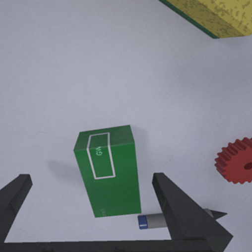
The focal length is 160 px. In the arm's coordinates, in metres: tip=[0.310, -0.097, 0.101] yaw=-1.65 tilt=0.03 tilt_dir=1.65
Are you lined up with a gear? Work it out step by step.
Gear: pixel (243, 155)
Spot straight below the gripper: (94, 160)
Offset right in the picture ≈ 0.124 m
Offset up in the picture ≈ 0.016 m
Picture right, in the arm's axes = (cos(yaw), sin(yaw)) = (cos(-1.65), sin(-1.65)) = (-0.079, -0.997)
Picture up, in the arm's axes = (-sin(yaw), cos(yaw)) = (0.997, -0.079)
Move = offset right × picture right + offset up × picture up = 0.124 × (-0.079, -0.997) + 0.016 × (0.997, -0.079) = (0.006, -0.125) m
New position = tip + move = (0.310, -0.097) + (0.006, -0.125) = (0.316, -0.222) m
Distance to move = √(0.006² + (-0.125)²) = 0.125 m
Lined up (within 0.02 m)? 0.125 ≥ 0.02, so no
